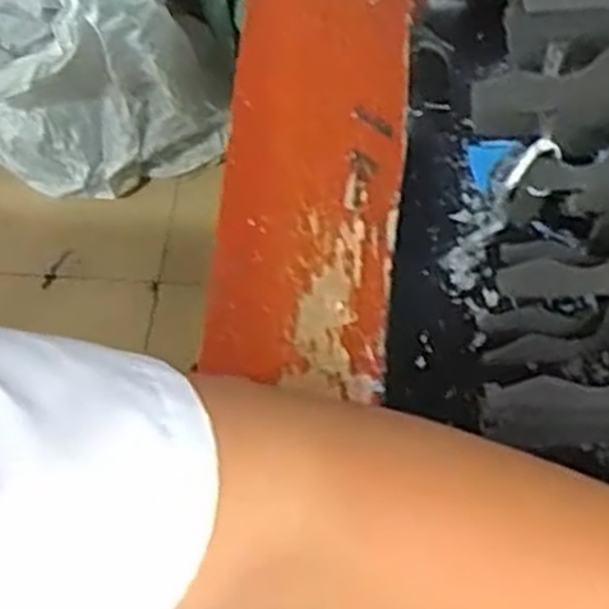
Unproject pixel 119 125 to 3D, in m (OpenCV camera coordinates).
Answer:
(-0.313, -0.302, 1.555)

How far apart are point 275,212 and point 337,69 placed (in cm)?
11.2

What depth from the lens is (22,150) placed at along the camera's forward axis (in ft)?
5.14

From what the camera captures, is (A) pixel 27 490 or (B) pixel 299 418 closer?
(A) pixel 27 490

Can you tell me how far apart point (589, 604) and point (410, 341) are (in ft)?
0.73

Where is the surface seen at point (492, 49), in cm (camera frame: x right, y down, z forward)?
(12.3, -16.7, 60.1)

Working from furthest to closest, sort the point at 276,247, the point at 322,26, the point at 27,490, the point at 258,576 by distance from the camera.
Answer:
the point at 322,26 → the point at 276,247 → the point at 258,576 → the point at 27,490

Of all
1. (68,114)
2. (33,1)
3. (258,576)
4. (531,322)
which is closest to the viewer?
(258,576)

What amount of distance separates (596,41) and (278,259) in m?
0.22

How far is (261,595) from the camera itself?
0.32 meters

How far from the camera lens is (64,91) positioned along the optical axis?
1582 millimetres

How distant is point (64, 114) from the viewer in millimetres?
1581

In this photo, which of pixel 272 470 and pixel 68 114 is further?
pixel 68 114

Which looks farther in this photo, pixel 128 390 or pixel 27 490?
pixel 128 390

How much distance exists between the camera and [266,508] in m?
0.32

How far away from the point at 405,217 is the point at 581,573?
275 mm

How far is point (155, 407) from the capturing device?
0.29 m

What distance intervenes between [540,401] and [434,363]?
94 millimetres

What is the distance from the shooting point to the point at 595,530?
0.33m

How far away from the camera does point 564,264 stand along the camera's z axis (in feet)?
1.53

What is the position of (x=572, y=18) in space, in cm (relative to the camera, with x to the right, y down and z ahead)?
(15.3, -16.3, 52.4)

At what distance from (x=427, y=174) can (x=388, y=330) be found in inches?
4.17

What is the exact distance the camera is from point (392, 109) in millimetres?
577
